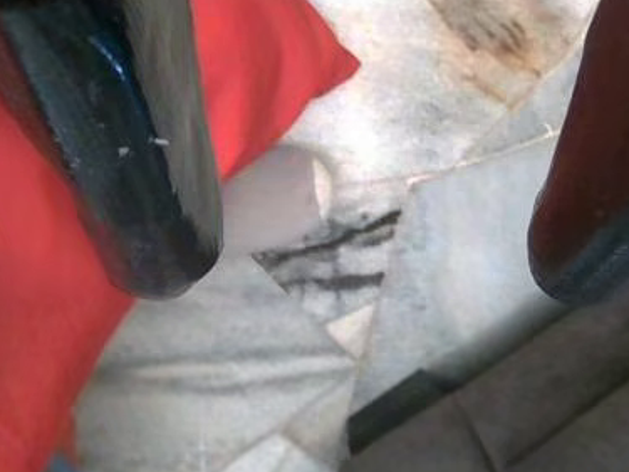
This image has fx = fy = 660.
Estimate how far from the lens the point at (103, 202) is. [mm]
70 mm
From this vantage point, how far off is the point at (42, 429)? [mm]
339 mm
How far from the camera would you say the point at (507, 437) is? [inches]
26.2 in
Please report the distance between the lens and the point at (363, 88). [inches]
26.2 in
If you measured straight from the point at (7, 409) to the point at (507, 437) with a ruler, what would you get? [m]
0.506 m
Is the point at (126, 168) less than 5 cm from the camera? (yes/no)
no
